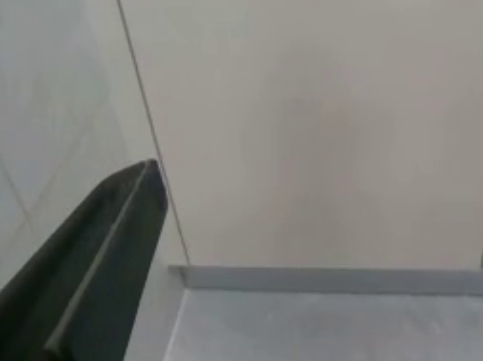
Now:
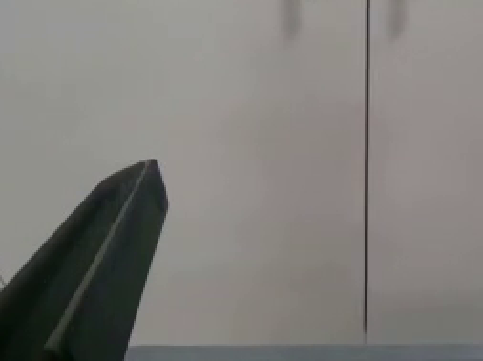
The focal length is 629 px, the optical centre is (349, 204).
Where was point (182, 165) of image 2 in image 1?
[354, 90]
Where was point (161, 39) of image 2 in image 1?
out of view
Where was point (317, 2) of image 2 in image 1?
out of view
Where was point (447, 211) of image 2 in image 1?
out of view
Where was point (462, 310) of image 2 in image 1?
out of view
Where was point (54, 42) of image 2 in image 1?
out of view
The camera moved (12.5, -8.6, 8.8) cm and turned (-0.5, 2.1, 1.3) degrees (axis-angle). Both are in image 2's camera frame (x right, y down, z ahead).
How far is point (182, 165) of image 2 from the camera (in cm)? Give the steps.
In image 1: (354, 90)
Lens distortion: small
With the camera's turn undone = (354, 90) rotated by (0.5, -2.1, -1.3) degrees = (328, 84)
Parallax in x = 328 - 182 = 146 px
Pixels from centre = 328 - 349 = -21 px
Depth = (focal length × move right - pixels from centre × move ahead) / parallax = (629 × 12.5 - (-21) × 8.8) / 146 = (7862.5 - (-184.8)) / 146 = 8047.3 / 146 = 55.1 cm
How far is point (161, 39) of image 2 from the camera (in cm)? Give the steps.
In image 1: out of view, so can't triangulate
Depth ≈ 46.7 cm
